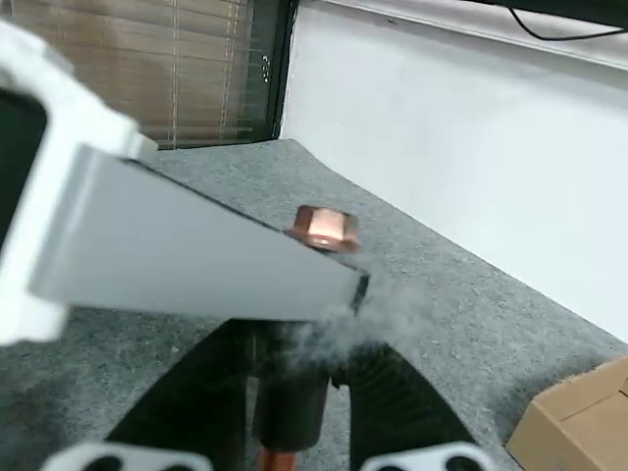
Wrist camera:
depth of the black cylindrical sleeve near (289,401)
Its depth is about 11.5cm.

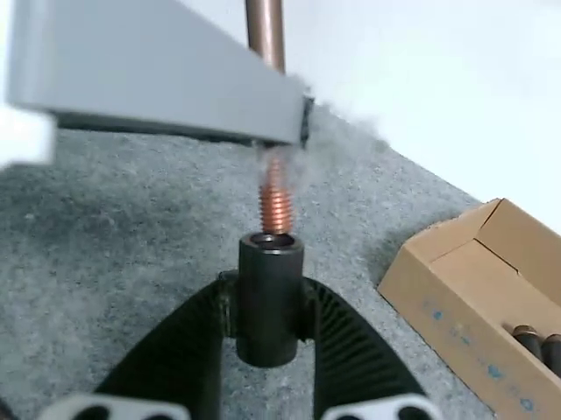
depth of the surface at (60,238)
Its depth is about 26.2cm.

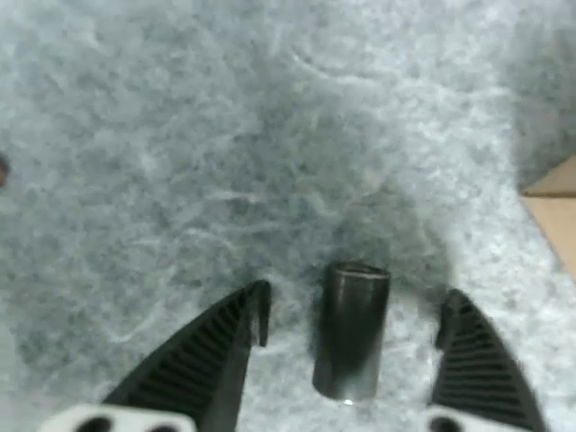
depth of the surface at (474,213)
Its depth is about 10.9cm.

